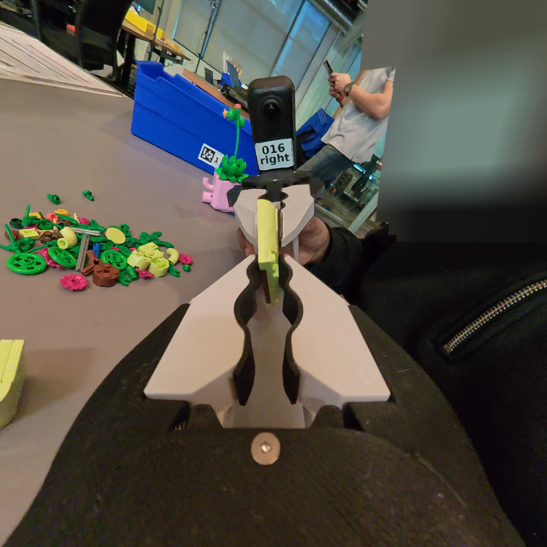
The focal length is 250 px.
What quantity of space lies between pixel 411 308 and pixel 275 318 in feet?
0.444

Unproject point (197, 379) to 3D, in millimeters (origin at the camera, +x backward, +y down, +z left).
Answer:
(-66, 29, 21)

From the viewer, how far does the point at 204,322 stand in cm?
8.6

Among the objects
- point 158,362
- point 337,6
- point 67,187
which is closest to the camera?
point 158,362

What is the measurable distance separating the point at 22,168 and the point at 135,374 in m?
0.282

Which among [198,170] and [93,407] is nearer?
[93,407]

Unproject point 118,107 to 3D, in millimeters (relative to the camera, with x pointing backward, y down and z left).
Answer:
(-498, -329, 309)

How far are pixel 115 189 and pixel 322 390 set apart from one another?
31.9cm

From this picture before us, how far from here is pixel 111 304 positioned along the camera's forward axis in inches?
6.88

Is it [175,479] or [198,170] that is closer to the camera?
[175,479]

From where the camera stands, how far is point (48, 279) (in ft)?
0.536

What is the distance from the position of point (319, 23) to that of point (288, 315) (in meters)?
6.936

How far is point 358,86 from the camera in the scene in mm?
1479

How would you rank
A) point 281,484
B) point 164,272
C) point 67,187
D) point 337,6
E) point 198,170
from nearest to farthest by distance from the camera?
1. point 281,484
2. point 164,272
3. point 67,187
4. point 198,170
5. point 337,6

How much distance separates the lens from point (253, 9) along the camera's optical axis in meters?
4.683

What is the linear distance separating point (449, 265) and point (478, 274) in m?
0.028

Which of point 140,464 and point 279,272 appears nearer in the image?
point 140,464

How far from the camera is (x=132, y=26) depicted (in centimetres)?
279.1

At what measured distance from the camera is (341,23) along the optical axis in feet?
15.409

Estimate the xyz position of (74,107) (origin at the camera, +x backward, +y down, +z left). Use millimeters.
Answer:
(-388, -257, 310)

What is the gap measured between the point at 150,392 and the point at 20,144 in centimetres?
33.7

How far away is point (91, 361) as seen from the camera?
141mm

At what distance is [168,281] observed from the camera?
0.725ft
